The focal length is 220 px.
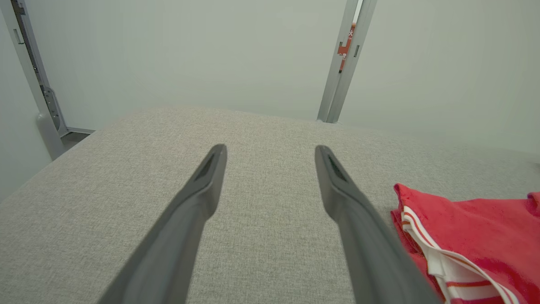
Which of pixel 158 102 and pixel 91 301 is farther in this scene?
pixel 158 102

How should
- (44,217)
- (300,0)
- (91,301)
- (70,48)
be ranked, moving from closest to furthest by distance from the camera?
(91,301)
(44,217)
(300,0)
(70,48)

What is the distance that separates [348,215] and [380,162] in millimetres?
318

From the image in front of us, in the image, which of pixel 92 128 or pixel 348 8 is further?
pixel 92 128

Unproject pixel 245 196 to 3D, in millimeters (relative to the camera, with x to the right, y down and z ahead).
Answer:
(-28, 52, 261)

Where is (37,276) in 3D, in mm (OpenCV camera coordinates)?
(-187, 101, 165)

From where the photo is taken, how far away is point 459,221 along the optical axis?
0.696 ft

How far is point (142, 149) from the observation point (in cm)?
31.3

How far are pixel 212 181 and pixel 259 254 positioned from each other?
15.3 cm

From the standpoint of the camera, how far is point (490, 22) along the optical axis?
60.8 centimetres

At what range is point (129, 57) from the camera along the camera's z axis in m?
0.674

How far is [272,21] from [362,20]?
258mm

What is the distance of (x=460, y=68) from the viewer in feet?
2.239

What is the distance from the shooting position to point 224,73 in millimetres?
703

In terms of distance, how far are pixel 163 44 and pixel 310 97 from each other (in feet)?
1.634

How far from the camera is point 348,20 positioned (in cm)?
61.7

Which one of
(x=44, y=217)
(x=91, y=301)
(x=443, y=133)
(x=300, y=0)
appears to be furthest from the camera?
(x=443, y=133)

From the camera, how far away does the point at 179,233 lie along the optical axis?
0.065 meters

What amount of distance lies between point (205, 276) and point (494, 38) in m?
0.971

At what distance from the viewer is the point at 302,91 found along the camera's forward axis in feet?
2.415

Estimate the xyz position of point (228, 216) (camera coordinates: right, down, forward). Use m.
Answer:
(-0.044, 0.068, 0.237)

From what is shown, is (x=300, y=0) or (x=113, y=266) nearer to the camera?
(x=113, y=266)

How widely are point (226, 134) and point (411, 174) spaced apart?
0.959 feet
